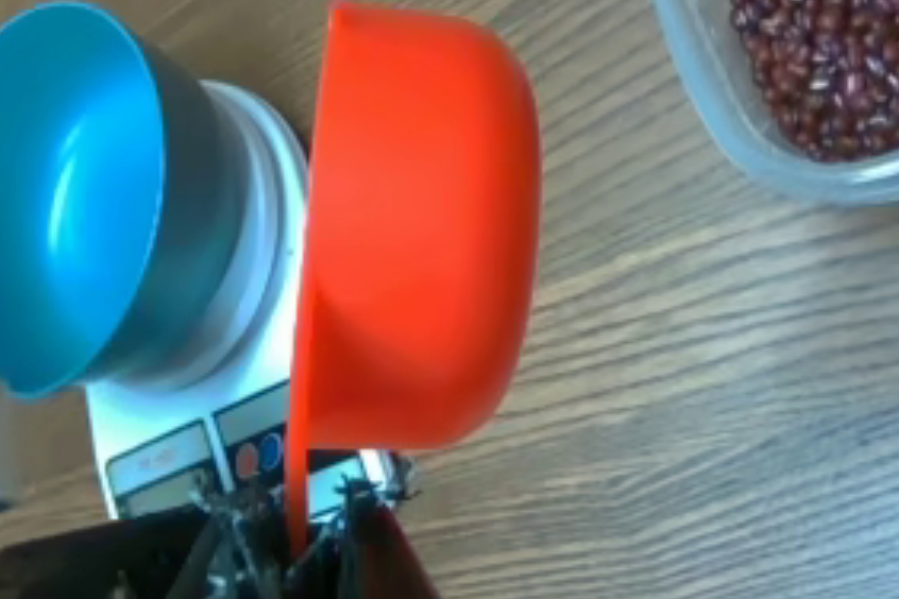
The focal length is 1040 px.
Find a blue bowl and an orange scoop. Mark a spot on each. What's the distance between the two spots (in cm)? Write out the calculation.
Blue bowl: pixel (81, 189), depth ≈ 49.8 cm
Orange scoop: pixel (422, 218), depth ≈ 9.1 cm
Gap in the image plane ≈ 12.9 cm
Depth gap = 49.8 − 9.1 = 40.7 cm
Straight-line distance = √(gap in the image plane² + depth gap²) = √(12.9² + 40.7²) = 42.7 cm
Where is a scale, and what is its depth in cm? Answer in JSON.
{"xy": [189, 418], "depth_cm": 45.8}
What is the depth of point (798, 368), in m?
0.33
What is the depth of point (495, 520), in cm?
38.4
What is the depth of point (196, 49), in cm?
53.5
